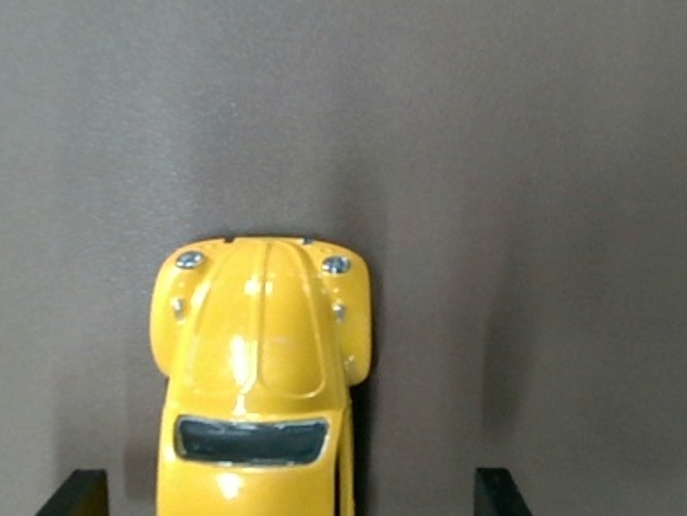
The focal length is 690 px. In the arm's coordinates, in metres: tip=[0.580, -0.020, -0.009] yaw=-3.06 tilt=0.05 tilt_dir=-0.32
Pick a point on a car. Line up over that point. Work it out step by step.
Car: pixel (261, 415)
Where the gripper would land: (291, 487)
Error right in the picture ≈ -0.002 m
Error up in the picture ≈ 0.028 m
Picture right, in the arm's axes = (cos(yaw), sin(yaw)) = (cos(-3.06), sin(-3.06)) = (-0.997, -0.082)
Picture up, in the arm's axes = (-sin(yaw), cos(yaw)) = (0.082, -0.997)
Move = error right × picture right + error up × picture up = -0.002 × (-0.997, -0.082) + 0.028 × (0.082, -0.997) = (0.004, -0.028) m
Goal = tip + move = (0.580, -0.020) + (0.004, -0.028) = (0.584, -0.048) m
Distance to move = √(0.004² + (-0.028)²) = 0.028 m
Lined up before the move (within 0.02 m)? 0.028 ≥ 0.02, so no
